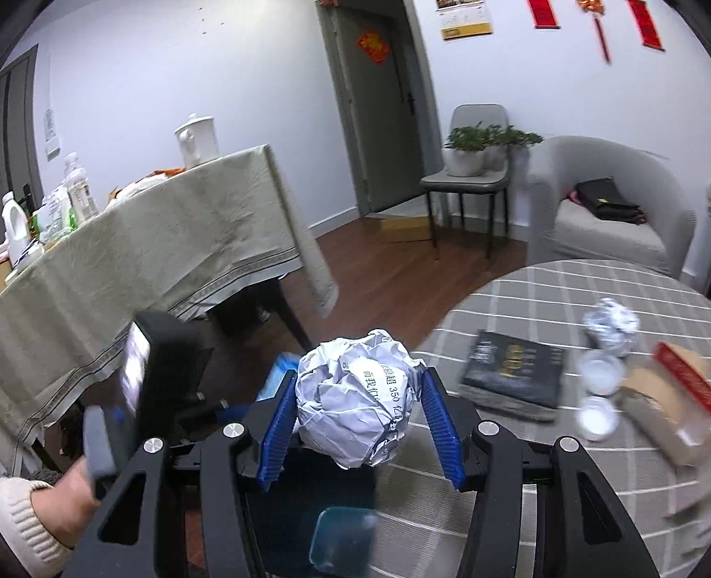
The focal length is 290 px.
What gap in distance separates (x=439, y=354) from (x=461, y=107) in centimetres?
168.0

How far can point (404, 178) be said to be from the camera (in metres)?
2.644

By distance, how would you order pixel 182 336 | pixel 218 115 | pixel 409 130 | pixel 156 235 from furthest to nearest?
pixel 409 130 → pixel 218 115 → pixel 156 235 → pixel 182 336

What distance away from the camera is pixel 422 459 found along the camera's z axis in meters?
0.146

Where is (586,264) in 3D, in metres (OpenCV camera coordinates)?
(0.299, -0.035, 0.280)

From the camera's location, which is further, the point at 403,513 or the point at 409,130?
the point at 409,130

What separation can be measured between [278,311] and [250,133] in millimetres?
1464

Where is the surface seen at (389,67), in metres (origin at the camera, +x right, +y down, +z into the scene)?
(0.307, -2.109, 2.098)

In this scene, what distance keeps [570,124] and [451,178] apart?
771 millimetres

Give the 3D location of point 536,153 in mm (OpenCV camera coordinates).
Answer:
(730, -559, 893)

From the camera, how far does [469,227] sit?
174.0 cm

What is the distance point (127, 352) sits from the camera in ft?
0.440

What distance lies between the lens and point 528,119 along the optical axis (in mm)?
1134

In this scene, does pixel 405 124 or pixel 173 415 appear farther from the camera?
pixel 405 124

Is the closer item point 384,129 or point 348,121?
point 348,121

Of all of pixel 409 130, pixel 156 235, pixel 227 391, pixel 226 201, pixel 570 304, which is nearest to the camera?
pixel 570 304

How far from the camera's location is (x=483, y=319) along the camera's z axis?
0.244 m

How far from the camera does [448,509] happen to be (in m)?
0.114

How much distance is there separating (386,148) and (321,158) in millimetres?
703

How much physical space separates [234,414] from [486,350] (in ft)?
0.699

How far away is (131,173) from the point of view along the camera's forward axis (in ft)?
3.826

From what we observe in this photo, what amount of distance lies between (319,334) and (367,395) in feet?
3.456

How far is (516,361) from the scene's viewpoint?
6.43 inches
